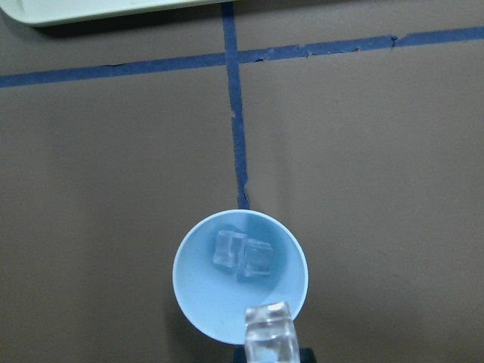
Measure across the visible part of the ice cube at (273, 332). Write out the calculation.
True size ≈ 2.2 cm
Opposite edges: (245, 332), (296, 332)
Size in the image = 296 - 245 = 51 px
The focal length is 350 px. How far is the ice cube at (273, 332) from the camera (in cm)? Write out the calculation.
Depth = focal length × true size / size in the image = 350 × 2.2 / 51 = 15.1 cm
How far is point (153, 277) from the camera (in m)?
0.285
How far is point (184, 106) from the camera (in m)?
0.280
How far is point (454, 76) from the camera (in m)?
0.268
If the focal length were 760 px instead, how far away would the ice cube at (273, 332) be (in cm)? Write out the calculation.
Depth = focal length × true size / size in the image = 760 × 2.2 / 51 = 32.8 cm
